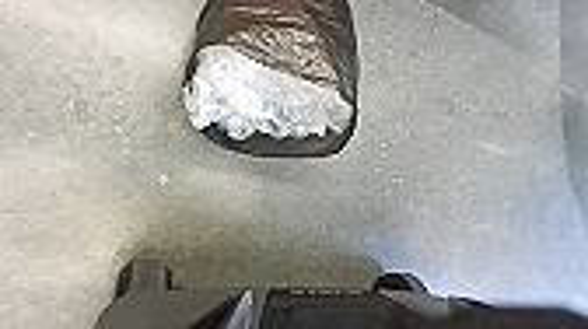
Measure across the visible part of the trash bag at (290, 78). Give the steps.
Physical size ≈ 23.7 cm
Opposite edges: (187, 78), (355, 78)
Size in the image = 355 − 187 = 168 px
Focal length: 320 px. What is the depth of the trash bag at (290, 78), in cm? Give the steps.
Depth = focal length × physical size ÷ size in the image = 320 × 23.7 ÷ 168 = 45.1 cm
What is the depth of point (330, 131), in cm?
52.9
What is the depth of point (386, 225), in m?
0.849
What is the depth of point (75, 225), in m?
0.544
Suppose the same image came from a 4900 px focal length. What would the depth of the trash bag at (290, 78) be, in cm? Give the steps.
Depth = focal length × physical size ÷ size in the image = 4900 × 23.7 ÷ 168 = 691.2 cm
